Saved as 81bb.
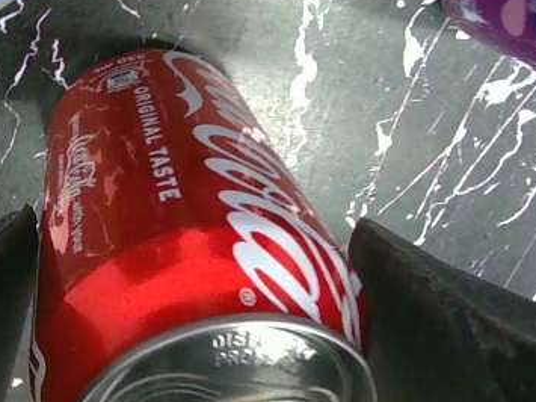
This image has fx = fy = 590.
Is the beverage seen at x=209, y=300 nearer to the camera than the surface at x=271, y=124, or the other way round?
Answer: the beverage seen at x=209, y=300
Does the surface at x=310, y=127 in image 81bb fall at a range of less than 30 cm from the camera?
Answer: yes
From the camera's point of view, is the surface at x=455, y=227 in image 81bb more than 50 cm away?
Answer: no
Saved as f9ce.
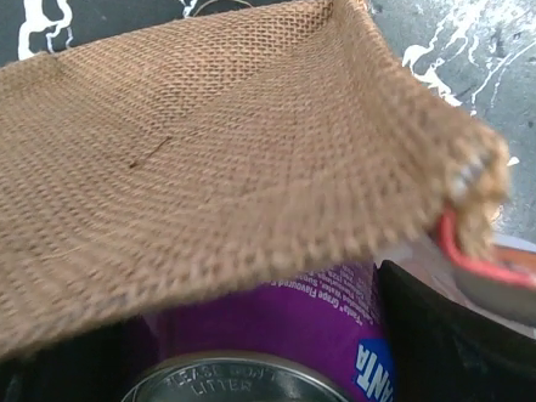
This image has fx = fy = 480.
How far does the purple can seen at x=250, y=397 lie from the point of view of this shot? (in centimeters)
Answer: roughly 8.1 cm
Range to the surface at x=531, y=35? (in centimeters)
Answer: roughly 17.7 cm
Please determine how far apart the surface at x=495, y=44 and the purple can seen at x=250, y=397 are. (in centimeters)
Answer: roughly 16.2 cm
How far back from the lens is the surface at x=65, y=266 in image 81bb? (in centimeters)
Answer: roughly 10.0 cm
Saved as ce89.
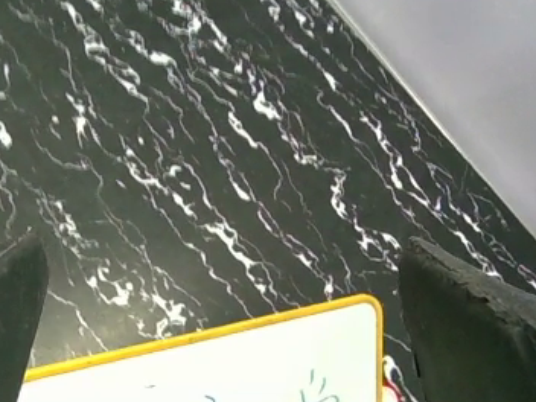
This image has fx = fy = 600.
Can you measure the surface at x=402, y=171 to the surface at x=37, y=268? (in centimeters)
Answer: roughly 68.7 cm
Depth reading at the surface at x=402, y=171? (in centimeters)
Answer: roughly 78.5 cm
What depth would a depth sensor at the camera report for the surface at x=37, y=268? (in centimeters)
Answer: roughly 13.9 cm
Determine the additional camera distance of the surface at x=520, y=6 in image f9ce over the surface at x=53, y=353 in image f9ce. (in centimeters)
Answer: roughly 9.9 cm
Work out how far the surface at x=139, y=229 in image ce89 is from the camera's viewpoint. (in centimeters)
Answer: roughly 57.8 cm
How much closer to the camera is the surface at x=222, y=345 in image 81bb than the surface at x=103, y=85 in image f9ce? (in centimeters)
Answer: 8.5 cm
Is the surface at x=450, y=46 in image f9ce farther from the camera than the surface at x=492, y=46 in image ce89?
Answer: no
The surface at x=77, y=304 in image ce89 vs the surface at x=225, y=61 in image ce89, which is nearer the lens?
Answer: the surface at x=77, y=304 in image ce89
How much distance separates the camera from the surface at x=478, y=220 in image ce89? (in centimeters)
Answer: roughly 80.8 cm
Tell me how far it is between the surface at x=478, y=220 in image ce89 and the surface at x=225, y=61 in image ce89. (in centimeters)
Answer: roughly 39.1 cm
